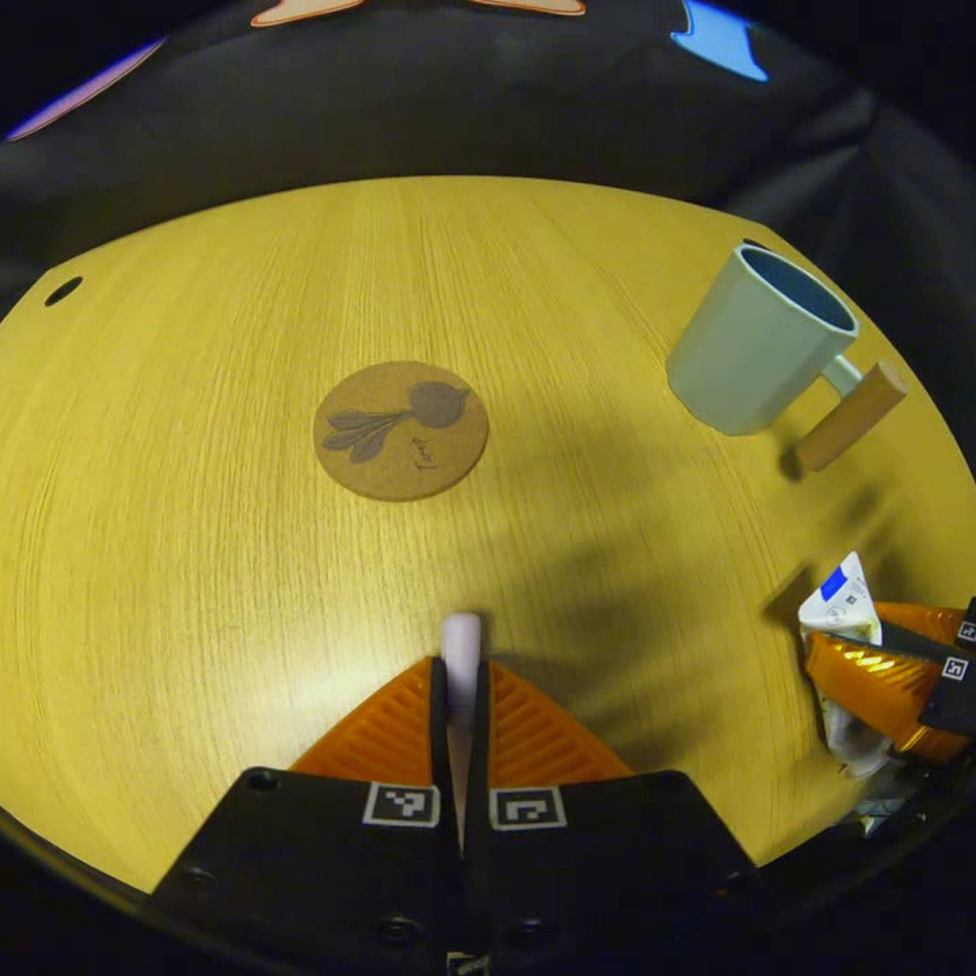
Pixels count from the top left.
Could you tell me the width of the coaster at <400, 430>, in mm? 89 mm
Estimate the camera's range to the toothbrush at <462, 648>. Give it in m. 0.142 m
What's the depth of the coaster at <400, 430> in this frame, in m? 0.209 m
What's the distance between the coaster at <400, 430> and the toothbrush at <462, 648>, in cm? 12.2 cm
